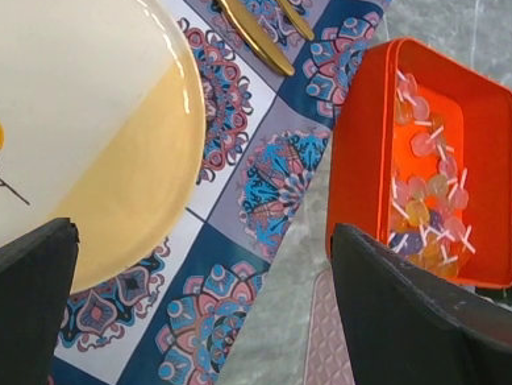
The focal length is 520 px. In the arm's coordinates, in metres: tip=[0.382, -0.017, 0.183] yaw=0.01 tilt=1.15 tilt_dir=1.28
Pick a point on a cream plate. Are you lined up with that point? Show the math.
Cream plate: at (1, 85)
Going straight down, the gripper lands at: (52, 245)
Error right in the image: about -0.034 m
Error up in the image: about 0.084 m
Image right, in the arm's axes = (cos(yaw), sin(yaw)) = (cos(0.01), sin(0.01)) = (1.000, 0.010)
Image up, in the arm's axes = (-sin(yaw), cos(yaw)) = (-0.010, 1.000)
Move = error right * image right + error up * image up = -0.034 * (1.000, 0.010) + 0.084 * (-0.010, 1.000) = (-0.035, 0.084) m
Goal = tip + move = (0.382, -0.017) + (-0.035, 0.084) = (0.347, 0.067) m
Length of the move = sqrt((-0.035)^2 + 0.084^2) = 0.091 m
Lined up (within 0.02 m)? 0.091 >= 0.02, so no
